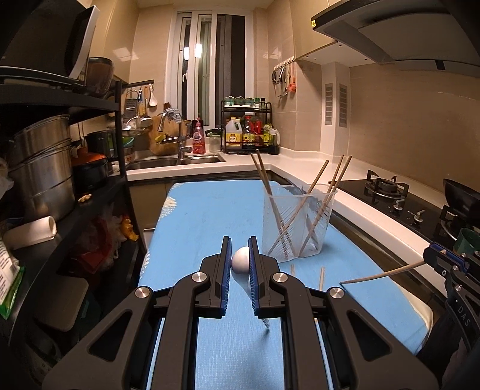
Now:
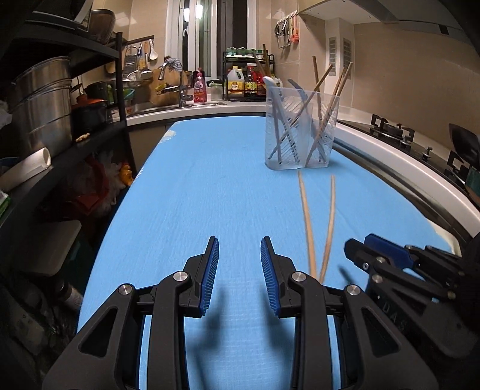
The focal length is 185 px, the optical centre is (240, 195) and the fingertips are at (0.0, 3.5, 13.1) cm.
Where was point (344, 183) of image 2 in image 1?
[333, 273]
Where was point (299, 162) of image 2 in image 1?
[293, 254]
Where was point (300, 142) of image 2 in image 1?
[295, 235]
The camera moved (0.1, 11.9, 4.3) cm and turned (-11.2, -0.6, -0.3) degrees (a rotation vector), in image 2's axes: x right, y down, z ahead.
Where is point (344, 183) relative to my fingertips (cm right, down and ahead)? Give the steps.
Same point in image 1: (333, 273)
Lens distortion: too large to triangulate
Depth by eye ≈ 30.4 cm
Right of the camera ≈ 19.3 cm
Down from the camera ≈ -2.2 cm
Offset = (right, down, depth) - fingertips = (19.3, -2.2, 30.4) - (0.0, 3.5, 13.1) = (19.3, -5.7, 17.3) cm
If I closed now, would that point be between the fingertips? no
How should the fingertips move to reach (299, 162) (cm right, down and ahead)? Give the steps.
Same point in image 1: (293, 254)
Lens distortion: too large to triangulate
Depth by eye ≈ 35.1 cm
Right of the camera ≈ 11.8 cm
Down from the camera ≈ -6.5 cm
Offset = (right, down, depth) - fingertips = (11.8, -6.5, 35.1) - (0.0, 3.5, 13.1) = (11.8, -10.0, 22.0) cm
If I closed now, would that point be between the fingertips? no
